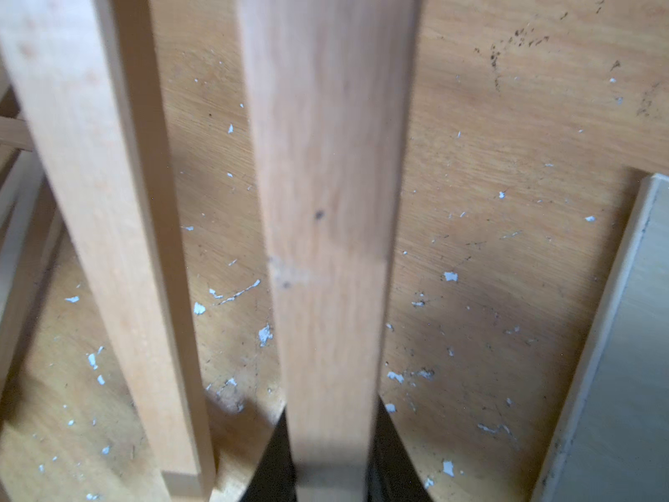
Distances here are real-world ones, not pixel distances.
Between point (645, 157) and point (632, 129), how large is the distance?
0.72 inches

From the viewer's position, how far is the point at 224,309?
0.600 feet

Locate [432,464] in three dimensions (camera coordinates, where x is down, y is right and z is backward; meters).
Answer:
(0.101, 0.049, -0.145)

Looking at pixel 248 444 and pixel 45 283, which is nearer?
pixel 248 444

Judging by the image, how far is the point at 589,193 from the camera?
0.169 m

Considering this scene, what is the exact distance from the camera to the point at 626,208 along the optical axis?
0.539 feet

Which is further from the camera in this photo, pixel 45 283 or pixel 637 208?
pixel 45 283

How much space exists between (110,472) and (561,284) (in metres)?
0.283

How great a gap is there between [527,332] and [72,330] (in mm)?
297

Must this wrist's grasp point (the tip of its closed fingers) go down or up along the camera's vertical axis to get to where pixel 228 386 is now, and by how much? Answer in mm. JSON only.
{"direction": "down", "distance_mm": 27}

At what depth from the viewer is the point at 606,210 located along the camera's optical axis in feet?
0.543

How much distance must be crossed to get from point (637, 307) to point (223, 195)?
0.250 meters

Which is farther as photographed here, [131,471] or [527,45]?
[527,45]

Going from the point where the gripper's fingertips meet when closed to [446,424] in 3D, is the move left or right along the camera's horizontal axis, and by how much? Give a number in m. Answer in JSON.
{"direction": "right", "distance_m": 0.057}

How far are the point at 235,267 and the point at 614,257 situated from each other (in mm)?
221

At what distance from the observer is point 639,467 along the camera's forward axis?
132 millimetres

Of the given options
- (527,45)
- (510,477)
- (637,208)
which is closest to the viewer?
(510,477)

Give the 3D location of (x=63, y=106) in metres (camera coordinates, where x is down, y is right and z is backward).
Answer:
(-0.022, -0.044, -0.043)

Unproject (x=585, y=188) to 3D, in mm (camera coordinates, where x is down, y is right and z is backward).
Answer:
(-34, 146, -170)

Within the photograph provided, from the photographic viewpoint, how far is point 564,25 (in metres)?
0.202

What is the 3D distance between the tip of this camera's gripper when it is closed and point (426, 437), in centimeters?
8.2

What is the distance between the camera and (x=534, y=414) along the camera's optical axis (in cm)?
14.5

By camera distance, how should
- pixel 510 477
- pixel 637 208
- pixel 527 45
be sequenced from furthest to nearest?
pixel 527 45
pixel 637 208
pixel 510 477

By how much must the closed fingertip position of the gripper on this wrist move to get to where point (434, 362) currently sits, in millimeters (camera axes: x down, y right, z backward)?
(6, 54, -63)

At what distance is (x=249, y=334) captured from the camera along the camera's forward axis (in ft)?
0.577

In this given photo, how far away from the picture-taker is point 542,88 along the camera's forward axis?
191 millimetres

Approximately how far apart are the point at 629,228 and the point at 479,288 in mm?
84
